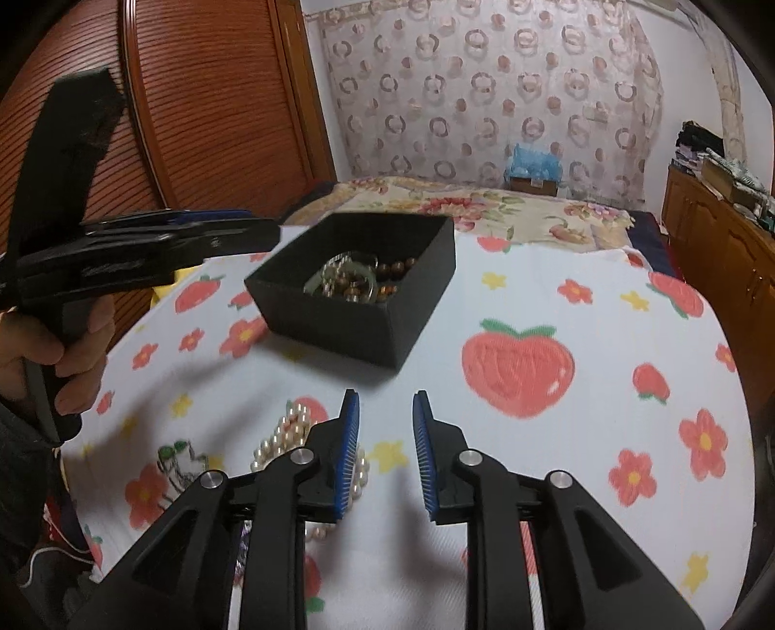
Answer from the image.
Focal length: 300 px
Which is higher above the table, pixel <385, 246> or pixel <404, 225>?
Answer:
pixel <404, 225>
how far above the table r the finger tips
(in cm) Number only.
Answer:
4
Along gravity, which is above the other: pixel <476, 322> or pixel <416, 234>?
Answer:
pixel <416, 234>
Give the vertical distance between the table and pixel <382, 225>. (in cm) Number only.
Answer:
4
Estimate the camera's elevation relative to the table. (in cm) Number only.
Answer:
16
